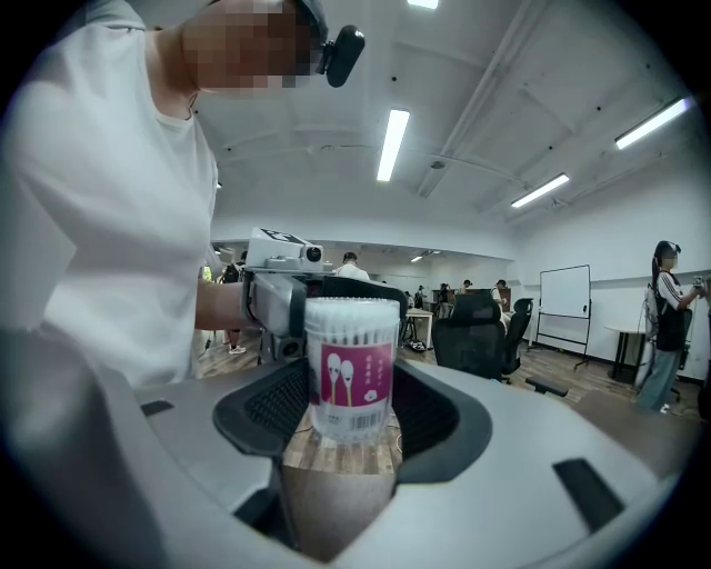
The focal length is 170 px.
**Question:** So how far away from us is the pink label at (353,375) in this picture, in m? Return JSON.
**Answer:** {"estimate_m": 0.07}

**Question:** which one closer to camera, the surface at (331,230) or the surface at (456,302)? Return JSON.
**Answer:** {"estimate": "surface at (456,302)"}

**Question:** How far apart are the pink label at (353,375) and the surface at (452,271) in real space, point to point, in m? Return JSON.
**Answer:** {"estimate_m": 7.50}

**Question:** Measure how far the surface at (331,230) and the surface at (317,196) are from each other. Use m. Return JSON.
**Answer:** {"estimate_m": 0.96}

**Question:** Which one's nearer, the surface at (433,210) or the surface at (483,338)? Return JSON.
**Answer:** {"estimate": "surface at (483,338)"}

**Question:** The surface at (272,147) further away than the surface at (317,196)? Return JSON.
**Answer:** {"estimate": false}

**Question:** Estimate depth: the surface at (452,271). Use m. Return JSON.
**Answer:** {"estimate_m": 6.32}

